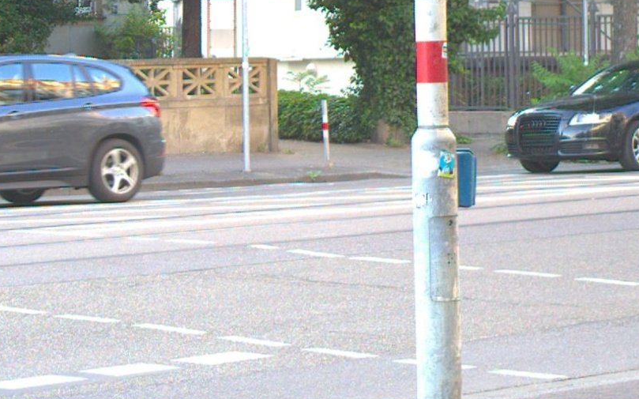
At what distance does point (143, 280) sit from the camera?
1864 centimetres

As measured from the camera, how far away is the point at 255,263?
64.7 feet

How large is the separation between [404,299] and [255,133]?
22974 mm

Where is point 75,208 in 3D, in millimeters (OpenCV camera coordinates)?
(-2388, 92, 26453)

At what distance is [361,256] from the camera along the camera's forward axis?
20.2m

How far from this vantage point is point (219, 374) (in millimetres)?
13460

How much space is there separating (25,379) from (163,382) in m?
0.71

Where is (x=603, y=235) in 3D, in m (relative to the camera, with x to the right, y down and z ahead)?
(2.33, 0.29, 22.45)

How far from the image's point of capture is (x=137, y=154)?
92.3ft

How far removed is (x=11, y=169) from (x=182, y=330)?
39.8ft

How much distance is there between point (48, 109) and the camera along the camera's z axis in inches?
1072

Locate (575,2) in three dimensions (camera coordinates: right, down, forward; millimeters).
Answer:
(5156, -3944, 54935)

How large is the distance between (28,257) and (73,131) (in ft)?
24.8

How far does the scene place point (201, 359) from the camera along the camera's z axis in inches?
551

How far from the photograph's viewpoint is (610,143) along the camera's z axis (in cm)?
3350

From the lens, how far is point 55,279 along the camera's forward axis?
1860 centimetres
